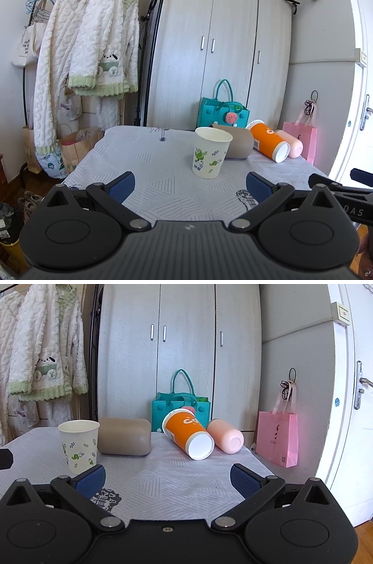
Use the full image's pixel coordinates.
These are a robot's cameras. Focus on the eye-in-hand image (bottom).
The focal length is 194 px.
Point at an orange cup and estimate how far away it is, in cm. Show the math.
Location: (186, 434)
Edges: (178, 445), (200, 422)
Span in the image = √((200 − 178)² + (445 − 422)²) = 32 px
Physical span ≈ 7.0 cm
Depth = focal length × physical span ÷ span in the image = 194 × 7.0 ÷ 32 = 42.4 cm
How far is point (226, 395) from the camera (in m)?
1.173
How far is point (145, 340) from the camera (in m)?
1.042
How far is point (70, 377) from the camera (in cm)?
97.1
